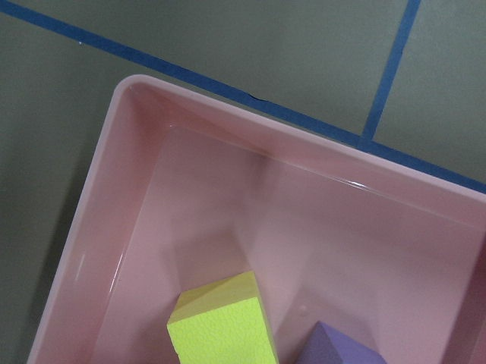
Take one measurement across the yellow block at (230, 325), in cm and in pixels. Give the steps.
True size ~ 6.3 cm
Edge pixels: (171, 343), (265, 316)
Size in the image = sqrt((265 - 171)**2 + (343 - 316)**2) = 98 px
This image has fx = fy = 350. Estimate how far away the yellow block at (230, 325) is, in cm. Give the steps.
Distance from the camera = focal length * true size / size in the image = 350 * 6.3 / 98 = 22.5 cm
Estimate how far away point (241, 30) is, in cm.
28.5
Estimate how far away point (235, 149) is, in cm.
28.7
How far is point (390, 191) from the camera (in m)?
0.277
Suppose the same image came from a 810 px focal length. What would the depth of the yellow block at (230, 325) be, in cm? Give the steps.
Distance from the camera = focal length * true size / size in the image = 810 * 6.3 / 98 = 52.1 cm
